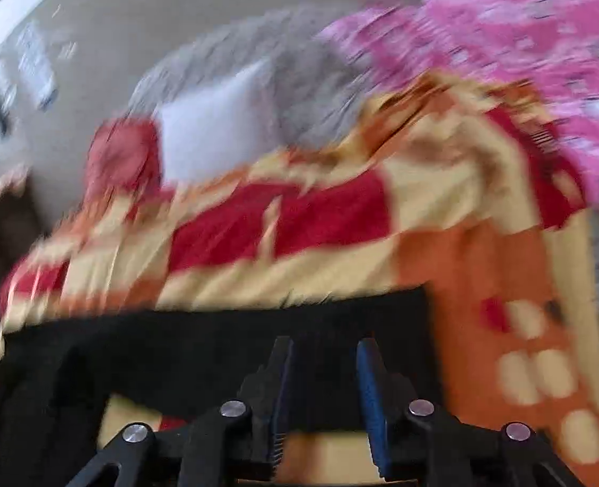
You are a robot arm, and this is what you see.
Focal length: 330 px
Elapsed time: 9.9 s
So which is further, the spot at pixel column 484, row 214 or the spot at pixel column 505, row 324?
spot at pixel column 484, row 214
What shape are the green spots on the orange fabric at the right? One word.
Cream
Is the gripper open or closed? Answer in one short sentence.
The gripper is open.
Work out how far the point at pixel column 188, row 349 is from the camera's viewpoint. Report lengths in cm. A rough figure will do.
26
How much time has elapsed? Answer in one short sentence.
9.9 s have elapsed.
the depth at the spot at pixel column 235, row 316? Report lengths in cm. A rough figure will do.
28
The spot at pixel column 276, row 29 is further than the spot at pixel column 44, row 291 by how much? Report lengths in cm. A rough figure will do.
42
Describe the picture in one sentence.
A black two-fingered gripper hovers over a black cloth lying on a red, orange and cream patterned fabric, with a white pillow, a fuzzy grey item and a pink patterned fabric behind.
